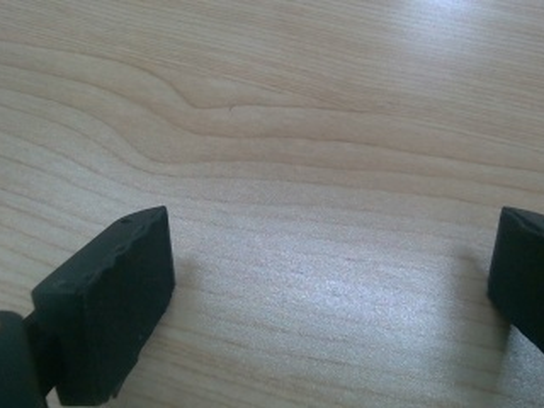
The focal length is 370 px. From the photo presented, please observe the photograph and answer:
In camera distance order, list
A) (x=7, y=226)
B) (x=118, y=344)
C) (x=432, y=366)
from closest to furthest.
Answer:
1. (x=118, y=344)
2. (x=432, y=366)
3. (x=7, y=226)

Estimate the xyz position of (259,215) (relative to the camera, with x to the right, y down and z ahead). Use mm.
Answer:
(-4, 3, 112)

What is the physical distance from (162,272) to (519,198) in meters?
0.10

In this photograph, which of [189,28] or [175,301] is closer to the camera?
[175,301]

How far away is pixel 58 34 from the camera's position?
0.15 meters

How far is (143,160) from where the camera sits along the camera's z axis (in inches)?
4.84

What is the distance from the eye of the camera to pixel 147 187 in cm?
11.8

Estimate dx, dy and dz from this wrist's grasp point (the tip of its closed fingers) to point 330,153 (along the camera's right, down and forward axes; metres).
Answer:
(0.002, -0.023, 0.008)

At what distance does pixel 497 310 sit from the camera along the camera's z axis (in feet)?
0.31

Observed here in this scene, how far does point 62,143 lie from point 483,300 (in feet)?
0.46

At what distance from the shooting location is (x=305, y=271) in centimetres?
10.3

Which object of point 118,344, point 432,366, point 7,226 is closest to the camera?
point 118,344

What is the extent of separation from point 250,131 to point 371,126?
0.04 m

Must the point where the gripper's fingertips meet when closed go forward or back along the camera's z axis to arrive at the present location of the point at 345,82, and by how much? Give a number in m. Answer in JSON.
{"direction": "forward", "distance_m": 0.022}

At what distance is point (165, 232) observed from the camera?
0.09 metres

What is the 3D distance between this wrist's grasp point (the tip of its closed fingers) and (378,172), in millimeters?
24

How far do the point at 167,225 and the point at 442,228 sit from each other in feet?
0.25

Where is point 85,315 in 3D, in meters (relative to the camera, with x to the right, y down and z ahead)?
(-0.029, 0.017, 0.059)

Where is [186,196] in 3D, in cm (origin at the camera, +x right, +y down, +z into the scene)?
(-2.6, -0.2, 11.6)

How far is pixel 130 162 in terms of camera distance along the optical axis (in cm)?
12.3

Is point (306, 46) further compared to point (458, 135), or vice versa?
point (306, 46)

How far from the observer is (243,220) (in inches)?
4.38

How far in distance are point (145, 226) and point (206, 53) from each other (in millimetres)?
91

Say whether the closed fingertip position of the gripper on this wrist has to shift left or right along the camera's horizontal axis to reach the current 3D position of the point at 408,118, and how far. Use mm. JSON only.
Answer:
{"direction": "right", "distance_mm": 30}

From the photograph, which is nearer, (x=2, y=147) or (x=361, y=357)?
(x=361, y=357)

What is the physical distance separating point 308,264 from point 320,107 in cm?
5.7

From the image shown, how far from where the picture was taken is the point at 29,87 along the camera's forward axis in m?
0.14
